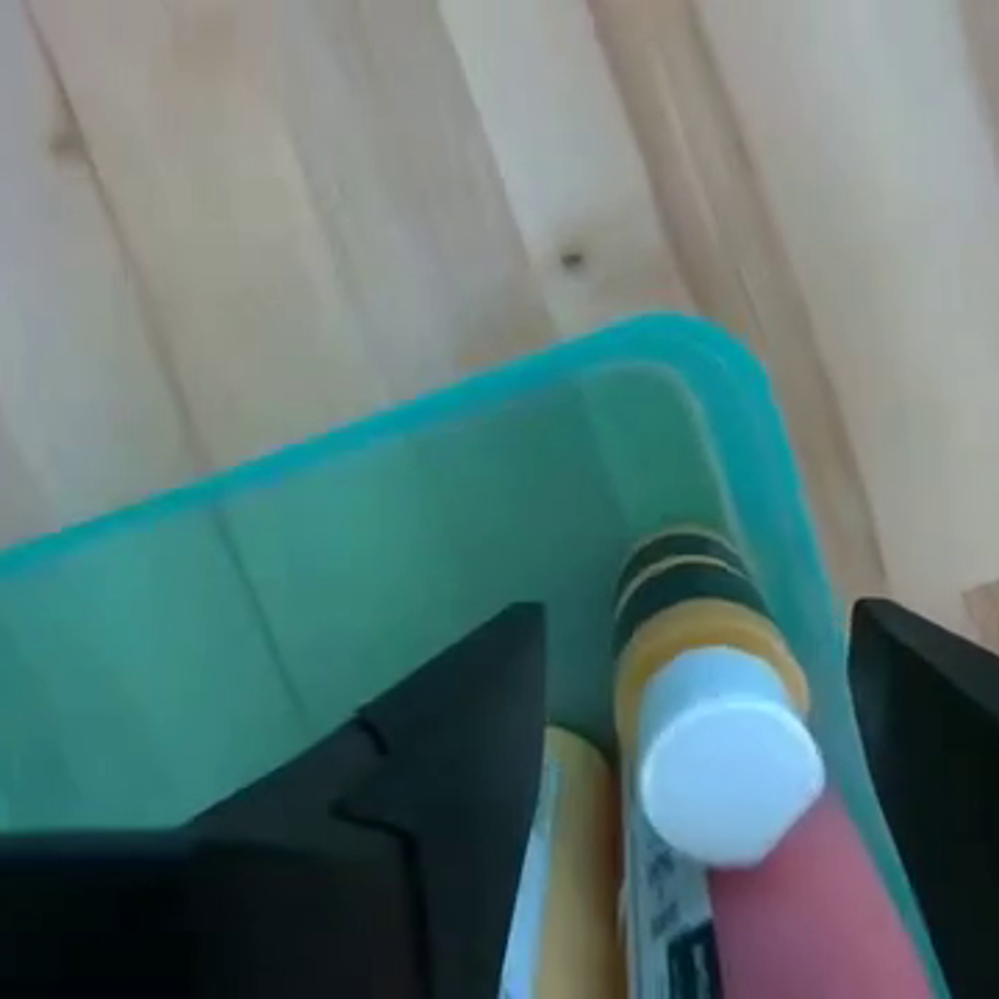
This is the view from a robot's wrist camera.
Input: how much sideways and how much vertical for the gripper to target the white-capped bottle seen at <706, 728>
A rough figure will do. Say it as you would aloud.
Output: left: zero centimetres; down: two centimetres
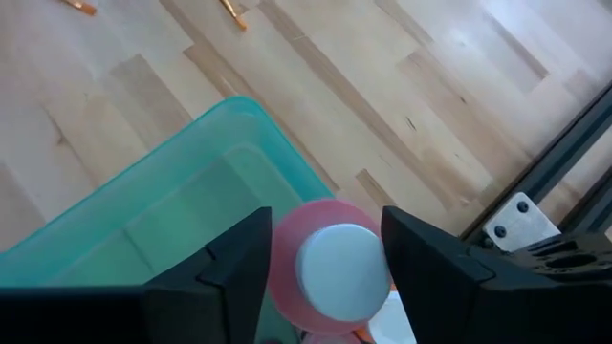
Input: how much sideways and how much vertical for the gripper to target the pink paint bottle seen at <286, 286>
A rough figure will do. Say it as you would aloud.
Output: left: two centimetres; down: two centimetres
